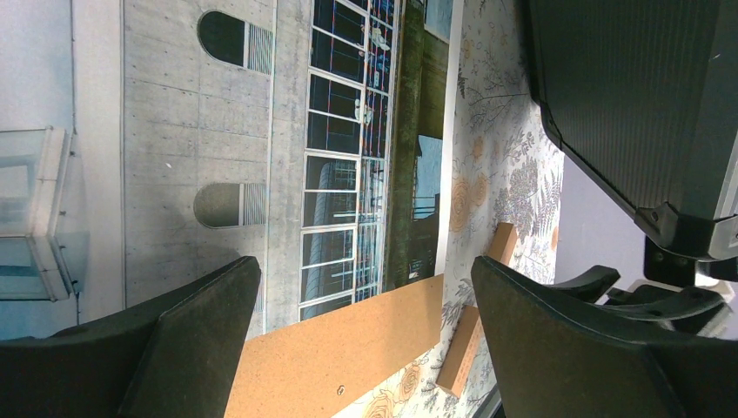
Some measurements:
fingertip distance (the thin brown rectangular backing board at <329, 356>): 7.6 centimeters
